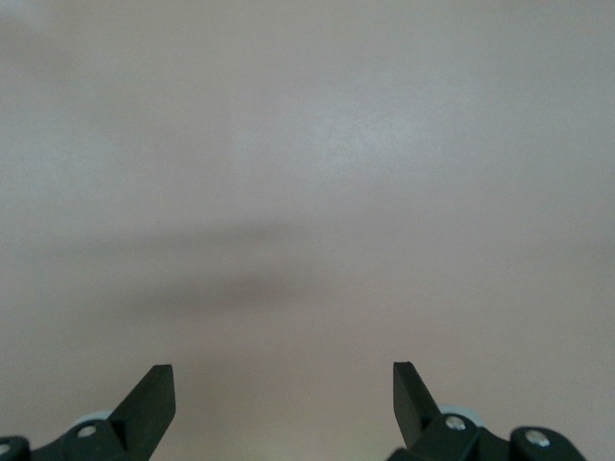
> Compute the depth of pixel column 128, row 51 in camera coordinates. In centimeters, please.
About 56.3 centimeters.
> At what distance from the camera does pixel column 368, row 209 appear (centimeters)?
60.7 centimeters from the camera.
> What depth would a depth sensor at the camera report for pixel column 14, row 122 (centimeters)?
That's 57.6 centimeters.
